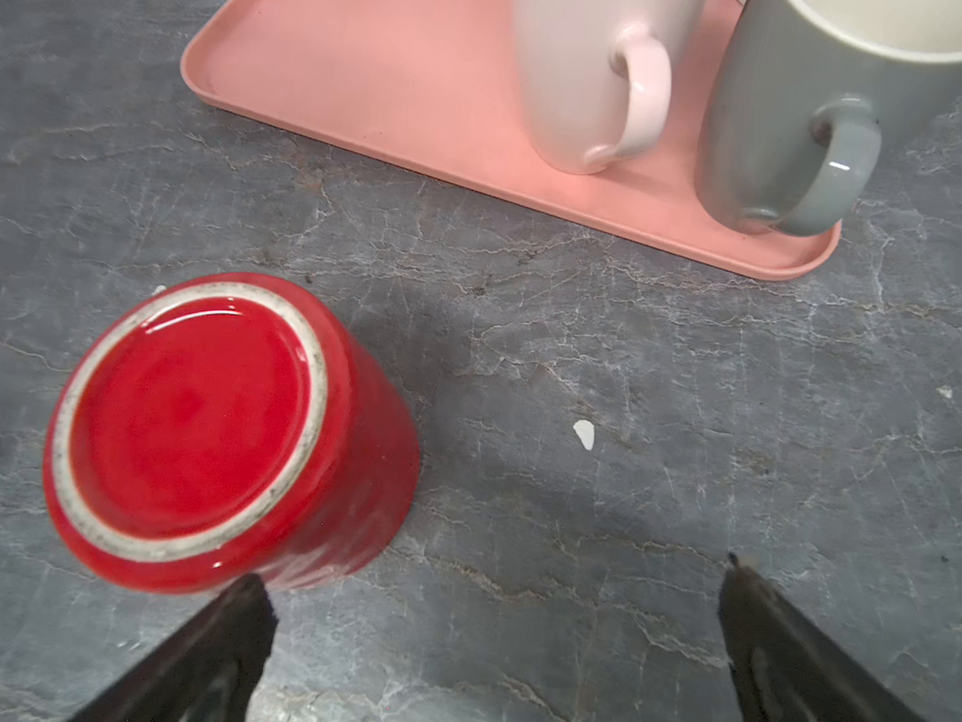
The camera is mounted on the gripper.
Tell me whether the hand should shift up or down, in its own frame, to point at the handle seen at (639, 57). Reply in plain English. Move the gripper up.
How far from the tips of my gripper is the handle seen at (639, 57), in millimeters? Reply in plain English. The gap is 163 mm.
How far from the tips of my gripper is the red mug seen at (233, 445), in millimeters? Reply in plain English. The gap is 73 mm.
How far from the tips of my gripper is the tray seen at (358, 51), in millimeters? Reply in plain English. The gap is 310 mm.
